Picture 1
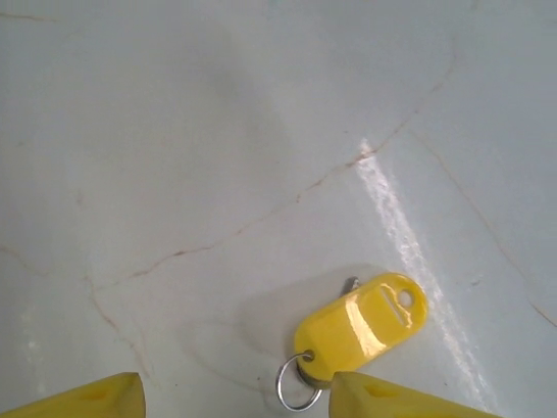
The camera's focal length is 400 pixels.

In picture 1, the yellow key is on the right.
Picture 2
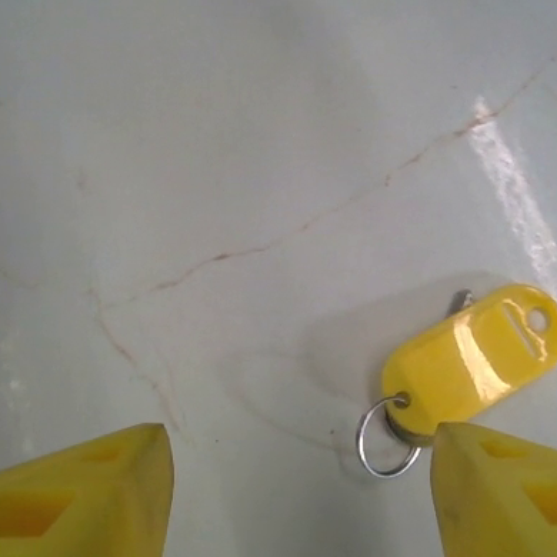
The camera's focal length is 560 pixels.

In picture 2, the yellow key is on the right.
